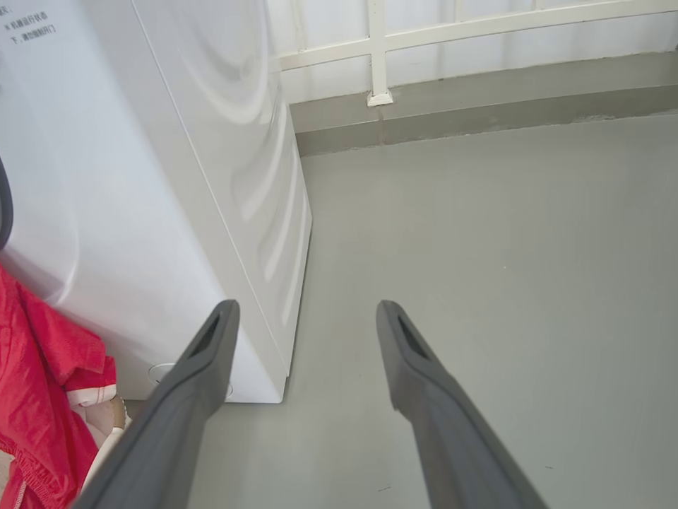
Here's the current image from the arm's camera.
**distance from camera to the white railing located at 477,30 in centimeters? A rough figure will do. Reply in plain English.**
The range from the camera to the white railing located at 477,30 is 97cm.

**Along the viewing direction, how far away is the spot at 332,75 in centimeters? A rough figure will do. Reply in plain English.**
From the look of it, the spot at 332,75 is 109cm from the camera.

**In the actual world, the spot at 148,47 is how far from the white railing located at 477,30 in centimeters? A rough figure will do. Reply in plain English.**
The white railing located at 477,30 lies at a distance from the spot at 148,47 of about 100cm.

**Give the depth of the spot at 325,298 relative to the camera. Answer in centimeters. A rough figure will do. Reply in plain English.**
Seen from the camera, the spot at 325,298 lies at a depth of 60cm.

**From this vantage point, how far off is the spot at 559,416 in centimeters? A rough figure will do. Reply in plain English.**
The spot at 559,416 sits 41cm from the camera.

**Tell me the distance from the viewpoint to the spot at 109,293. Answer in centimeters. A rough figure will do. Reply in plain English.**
The depth at the spot at 109,293 is 29cm.

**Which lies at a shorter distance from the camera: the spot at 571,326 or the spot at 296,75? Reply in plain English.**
For the spot at 571,326 versus the spot at 296,75, closer to the camera is the spot at 571,326.

